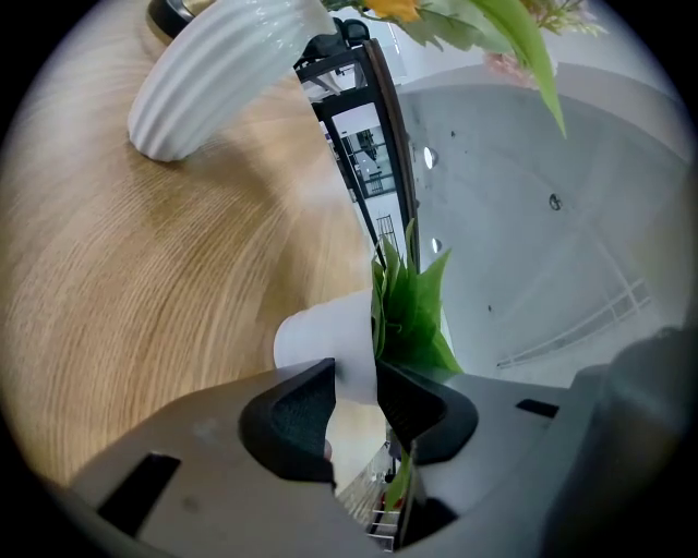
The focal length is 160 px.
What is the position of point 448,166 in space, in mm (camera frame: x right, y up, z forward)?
(2774, 3178, 3764)

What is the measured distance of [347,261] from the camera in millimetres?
410

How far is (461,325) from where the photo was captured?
172.93 inches

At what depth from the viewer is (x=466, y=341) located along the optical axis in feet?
13.428

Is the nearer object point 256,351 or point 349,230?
point 256,351

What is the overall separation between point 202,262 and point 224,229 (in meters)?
0.035

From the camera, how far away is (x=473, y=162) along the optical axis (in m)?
2.758

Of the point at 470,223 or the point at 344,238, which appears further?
the point at 470,223

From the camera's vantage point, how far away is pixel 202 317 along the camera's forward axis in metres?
0.086

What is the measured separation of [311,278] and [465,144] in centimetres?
475.5

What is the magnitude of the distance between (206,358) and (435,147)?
6.157 metres

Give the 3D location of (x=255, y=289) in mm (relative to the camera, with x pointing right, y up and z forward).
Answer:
(-86, -11, 137)

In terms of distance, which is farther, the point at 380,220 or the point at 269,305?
the point at 380,220

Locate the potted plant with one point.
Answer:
(322, 332)

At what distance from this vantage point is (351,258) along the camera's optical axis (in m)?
0.449

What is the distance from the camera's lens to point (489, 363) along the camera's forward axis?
3.429m

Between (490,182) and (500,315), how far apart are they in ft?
10.475

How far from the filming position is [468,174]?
3137 mm
